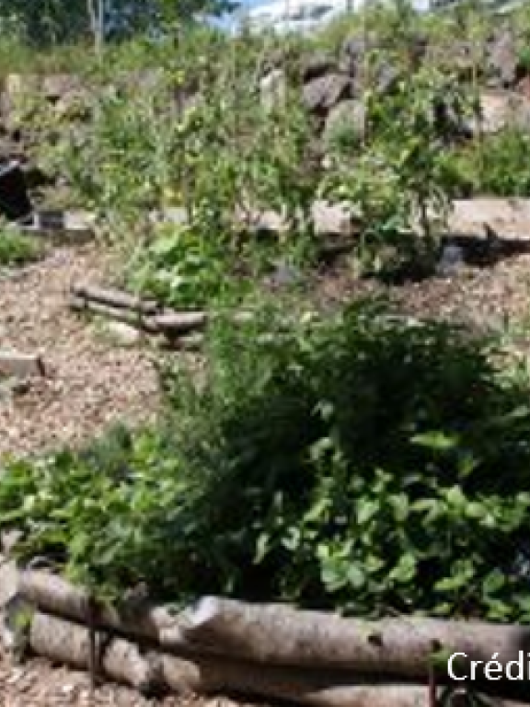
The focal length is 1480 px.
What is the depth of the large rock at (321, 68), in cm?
1318.8
